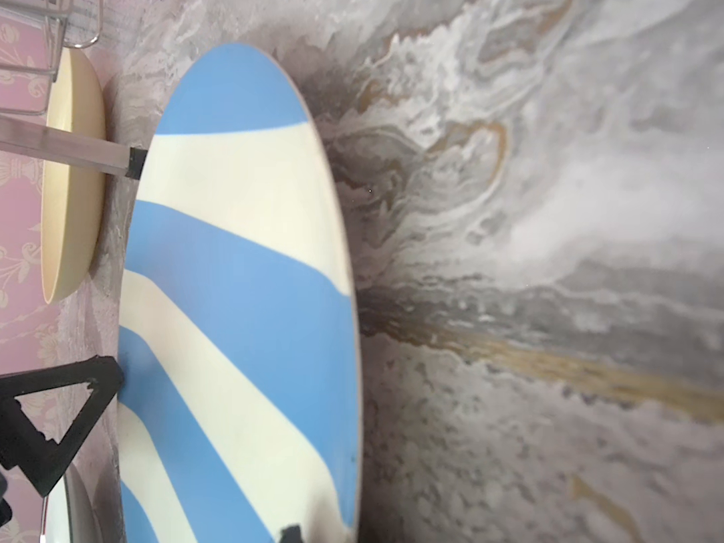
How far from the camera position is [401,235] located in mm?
94

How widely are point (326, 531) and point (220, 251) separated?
86 millimetres

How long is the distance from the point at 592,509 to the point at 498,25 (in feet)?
0.236

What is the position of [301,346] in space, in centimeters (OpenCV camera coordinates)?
(-1.4, 1.7, 10.4)

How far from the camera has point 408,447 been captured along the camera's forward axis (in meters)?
0.089

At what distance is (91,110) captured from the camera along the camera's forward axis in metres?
0.302

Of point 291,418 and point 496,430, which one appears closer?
point 496,430

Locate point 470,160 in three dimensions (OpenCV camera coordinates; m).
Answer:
(0.019, -0.018, 0.083)

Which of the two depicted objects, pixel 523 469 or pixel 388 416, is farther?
pixel 388 416

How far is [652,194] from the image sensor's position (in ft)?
0.202

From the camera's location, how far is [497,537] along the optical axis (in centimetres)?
7.3

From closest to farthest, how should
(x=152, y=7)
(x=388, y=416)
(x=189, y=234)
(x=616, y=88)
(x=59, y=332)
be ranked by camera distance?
(x=616, y=88)
(x=388, y=416)
(x=189, y=234)
(x=152, y=7)
(x=59, y=332)

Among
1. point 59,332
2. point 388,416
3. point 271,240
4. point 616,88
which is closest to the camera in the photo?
point 616,88

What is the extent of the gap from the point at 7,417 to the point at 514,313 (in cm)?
25.6

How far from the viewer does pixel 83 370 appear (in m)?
0.213

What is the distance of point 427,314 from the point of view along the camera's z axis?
88 mm

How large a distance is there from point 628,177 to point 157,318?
0.577 feet

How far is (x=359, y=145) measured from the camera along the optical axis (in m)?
0.106

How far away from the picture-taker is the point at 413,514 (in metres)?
0.087

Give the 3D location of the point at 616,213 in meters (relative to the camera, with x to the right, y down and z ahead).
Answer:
(0.034, -0.007, 0.064)

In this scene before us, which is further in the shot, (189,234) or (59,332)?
(59,332)

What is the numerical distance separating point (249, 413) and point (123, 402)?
0.431ft

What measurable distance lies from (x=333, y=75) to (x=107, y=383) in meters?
0.187
